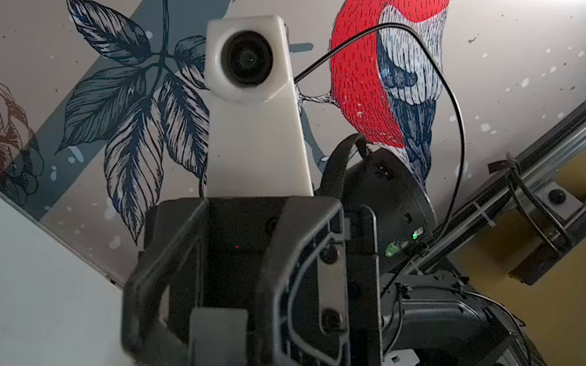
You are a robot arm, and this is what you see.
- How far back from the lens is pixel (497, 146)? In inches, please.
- 28.2 inches, roughly.
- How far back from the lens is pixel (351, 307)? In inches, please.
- 7.3 inches, roughly.
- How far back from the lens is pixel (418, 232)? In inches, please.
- 10.1 inches, roughly.
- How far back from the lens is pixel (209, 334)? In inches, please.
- 3.9 inches, roughly.
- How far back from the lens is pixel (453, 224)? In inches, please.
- 29.7 inches, roughly.
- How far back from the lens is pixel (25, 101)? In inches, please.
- 21.5 inches, roughly.
